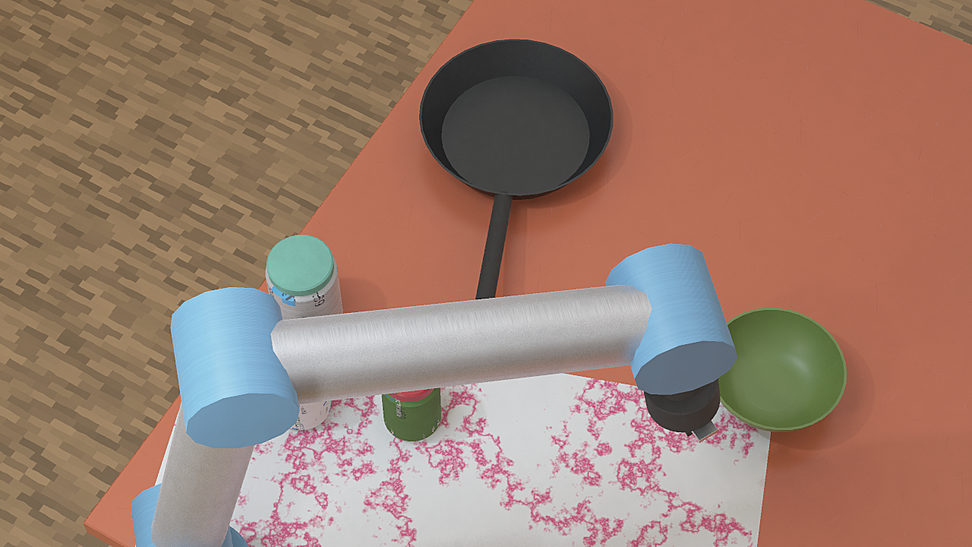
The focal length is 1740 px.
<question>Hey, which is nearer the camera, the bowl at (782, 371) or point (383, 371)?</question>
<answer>point (383, 371)</answer>
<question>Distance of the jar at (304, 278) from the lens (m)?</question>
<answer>1.92 m</answer>
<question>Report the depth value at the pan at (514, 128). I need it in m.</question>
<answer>2.19 m</answer>
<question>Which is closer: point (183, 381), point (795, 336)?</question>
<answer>point (183, 381)</answer>
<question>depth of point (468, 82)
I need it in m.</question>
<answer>2.22 m</answer>
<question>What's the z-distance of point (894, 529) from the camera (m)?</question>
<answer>1.91 m</answer>
